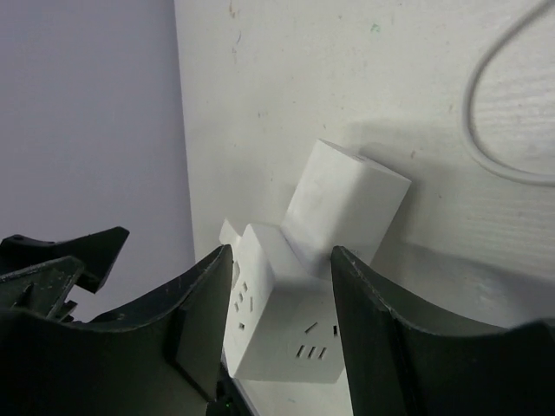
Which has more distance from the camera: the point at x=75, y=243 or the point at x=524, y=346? the point at x=75, y=243
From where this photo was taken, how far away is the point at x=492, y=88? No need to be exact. 5 inches
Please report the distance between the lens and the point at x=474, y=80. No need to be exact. 5 inches
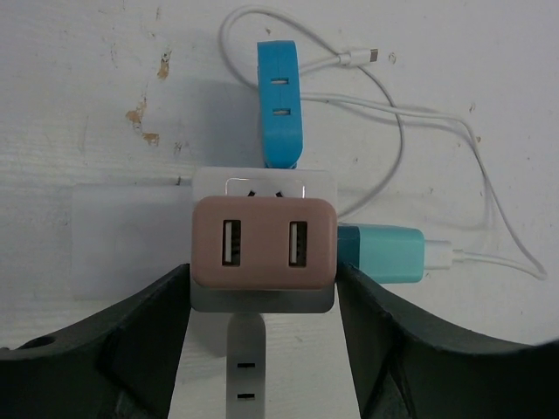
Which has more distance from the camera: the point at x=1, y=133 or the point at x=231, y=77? the point at x=231, y=77
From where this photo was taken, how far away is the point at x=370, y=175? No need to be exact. 10 inches
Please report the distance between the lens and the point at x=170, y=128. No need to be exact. 7 inches
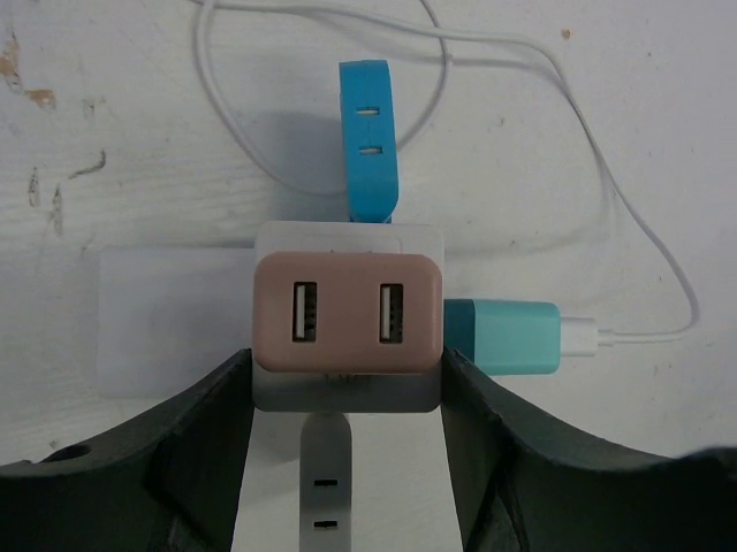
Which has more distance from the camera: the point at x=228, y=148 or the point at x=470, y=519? the point at x=228, y=148
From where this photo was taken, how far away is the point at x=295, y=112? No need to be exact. 8 inches
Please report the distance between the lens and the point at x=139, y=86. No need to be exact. 7 inches
